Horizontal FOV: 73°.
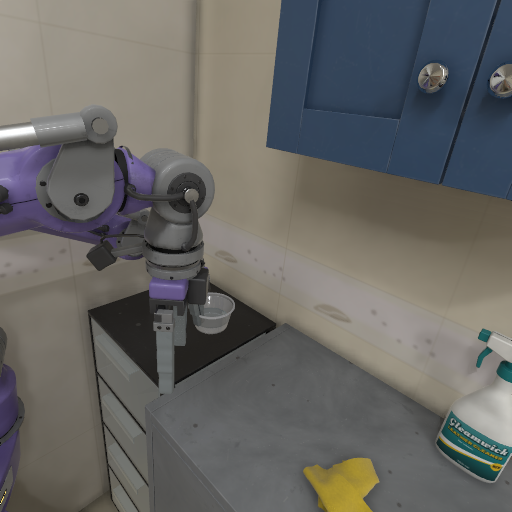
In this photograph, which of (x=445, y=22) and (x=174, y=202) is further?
(x=445, y=22)

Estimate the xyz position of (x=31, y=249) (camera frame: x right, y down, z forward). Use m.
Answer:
(-0.561, -0.016, 0.862)

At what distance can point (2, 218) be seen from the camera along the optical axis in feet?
0.880

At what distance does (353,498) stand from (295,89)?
0.651 meters

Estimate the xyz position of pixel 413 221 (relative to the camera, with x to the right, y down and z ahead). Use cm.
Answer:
(31.2, -6.8, 68.3)

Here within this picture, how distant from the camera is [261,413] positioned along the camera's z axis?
70.1cm

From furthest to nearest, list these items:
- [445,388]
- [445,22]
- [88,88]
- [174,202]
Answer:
[88,88] > [445,388] > [445,22] > [174,202]

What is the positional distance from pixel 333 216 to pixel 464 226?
0.270 metres

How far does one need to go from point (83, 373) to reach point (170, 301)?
0.910m

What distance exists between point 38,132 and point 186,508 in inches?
28.36

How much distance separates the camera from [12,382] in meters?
0.681

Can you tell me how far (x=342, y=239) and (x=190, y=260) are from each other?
1.661 ft

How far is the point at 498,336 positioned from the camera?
55.6cm

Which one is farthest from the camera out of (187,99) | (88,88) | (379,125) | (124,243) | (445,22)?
(187,99)

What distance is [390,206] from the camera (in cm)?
70.7

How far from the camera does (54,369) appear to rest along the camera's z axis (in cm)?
102.3

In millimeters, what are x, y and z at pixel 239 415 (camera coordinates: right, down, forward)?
(-33, 320, 691)

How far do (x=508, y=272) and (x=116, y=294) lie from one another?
1.008m

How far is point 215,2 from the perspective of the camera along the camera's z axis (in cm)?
89.7

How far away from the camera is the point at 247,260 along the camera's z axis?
1.050m

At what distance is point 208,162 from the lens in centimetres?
106.7

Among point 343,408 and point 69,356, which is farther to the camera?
point 69,356
